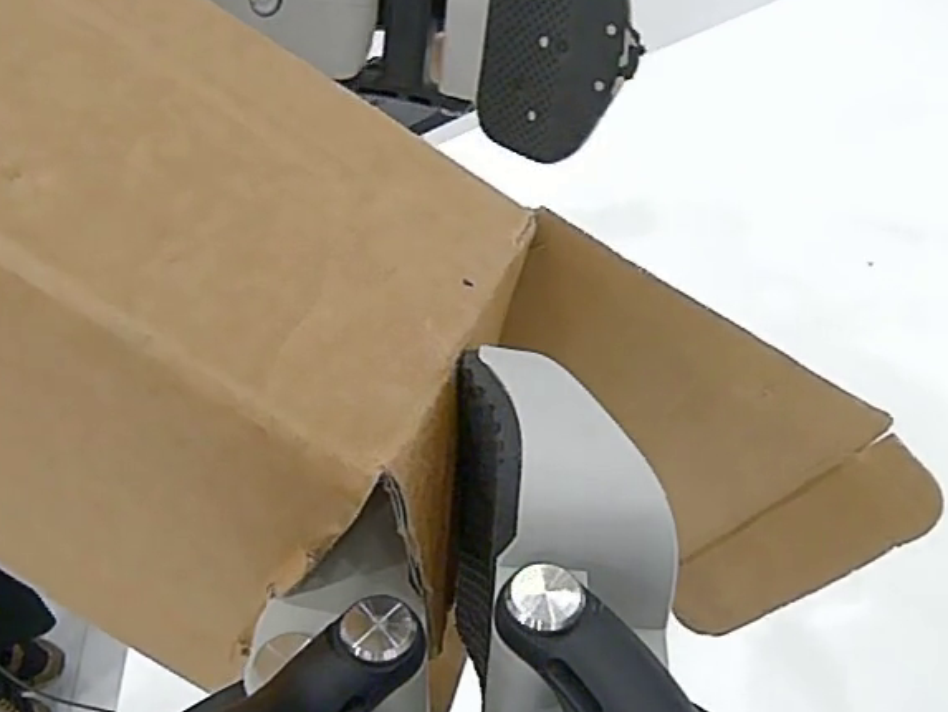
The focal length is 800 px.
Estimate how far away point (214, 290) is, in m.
0.088
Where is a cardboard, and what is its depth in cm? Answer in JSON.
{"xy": [71, 260], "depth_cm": 8.0}
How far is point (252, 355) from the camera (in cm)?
8.4
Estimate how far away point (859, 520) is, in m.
0.146
